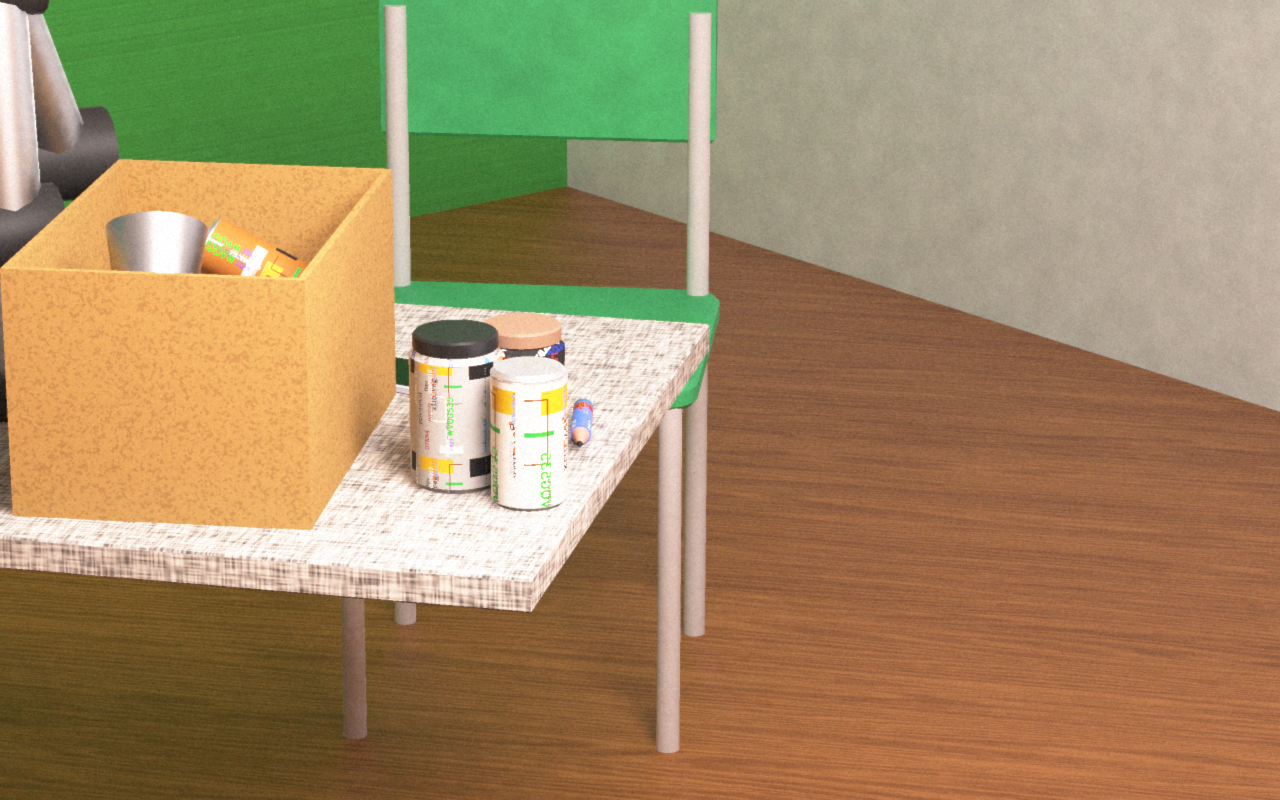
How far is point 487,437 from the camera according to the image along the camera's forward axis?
3117mm

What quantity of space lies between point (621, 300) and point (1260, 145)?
1418 mm

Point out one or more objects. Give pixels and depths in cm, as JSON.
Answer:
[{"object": "can", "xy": [528, 433], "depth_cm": 305.8}, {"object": "jar", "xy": [451, 405], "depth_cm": 309.6}]

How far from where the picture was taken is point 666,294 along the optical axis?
14.834 ft

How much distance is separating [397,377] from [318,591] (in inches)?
19.07

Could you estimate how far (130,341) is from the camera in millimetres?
3006

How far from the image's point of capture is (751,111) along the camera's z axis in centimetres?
641.0

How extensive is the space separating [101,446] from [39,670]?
155.7cm

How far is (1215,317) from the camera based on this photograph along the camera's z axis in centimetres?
563.3

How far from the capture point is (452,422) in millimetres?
3101

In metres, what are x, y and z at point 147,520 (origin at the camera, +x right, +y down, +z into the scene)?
(-0.419, 0.103, 3.054)

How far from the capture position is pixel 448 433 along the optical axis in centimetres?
310.4

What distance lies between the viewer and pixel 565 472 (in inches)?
121.81

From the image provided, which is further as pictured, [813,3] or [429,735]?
[813,3]

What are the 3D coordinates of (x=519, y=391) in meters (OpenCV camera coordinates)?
(-0.102, -0.007, 3.048)

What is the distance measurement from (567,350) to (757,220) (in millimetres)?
2948

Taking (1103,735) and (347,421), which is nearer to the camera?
(347,421)

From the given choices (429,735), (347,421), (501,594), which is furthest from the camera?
(429,735)
